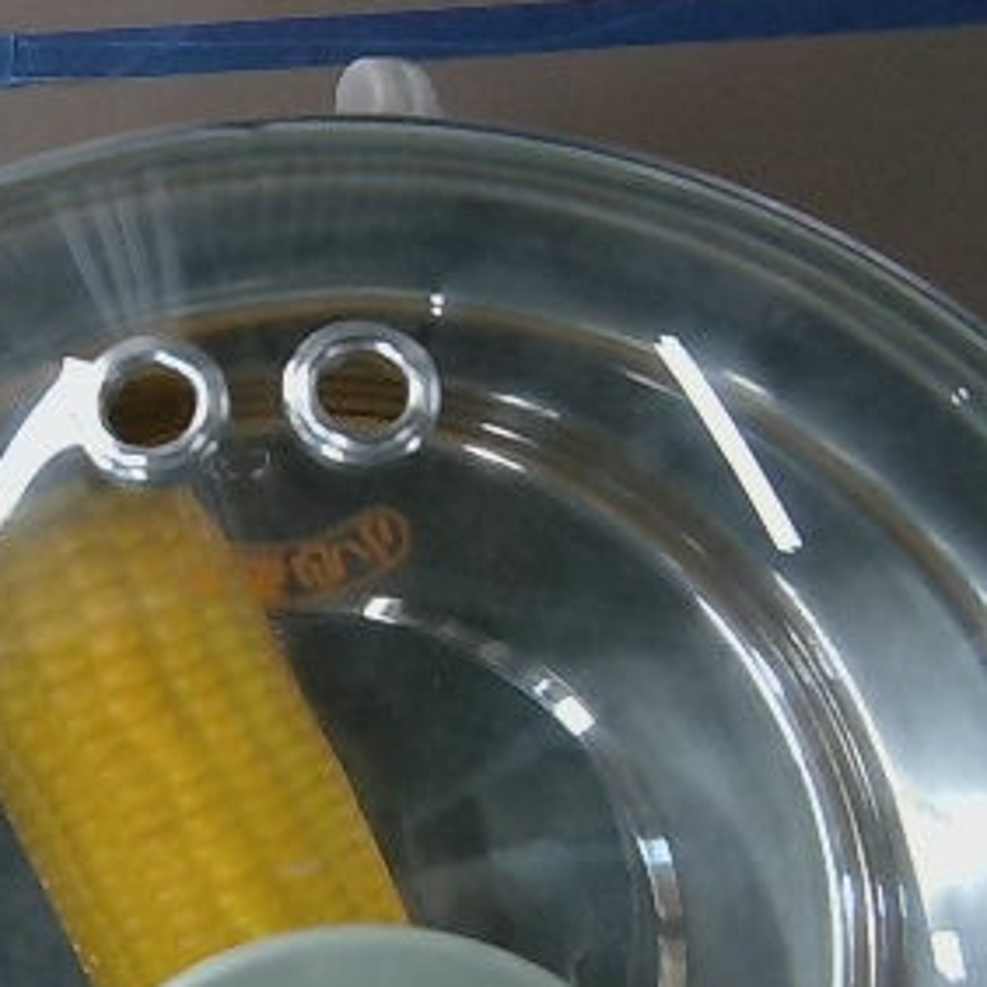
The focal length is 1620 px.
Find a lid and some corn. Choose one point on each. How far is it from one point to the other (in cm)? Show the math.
Lid: pixel (768, 680), depth ≈ 25.1 cm
Corn: pixel (152, 750), depth ≈ 23.7 cm
Offset across the image ≈ 9.5 cm
Depth offset = 25.1 − 23.7 = 1.4 cm
Total distance = √(offset across the image² + depth offset²) = √(9.5² + 1.4²) = 9.6 cm
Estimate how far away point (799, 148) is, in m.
0.325
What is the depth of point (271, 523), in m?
0.249
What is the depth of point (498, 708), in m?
0.270
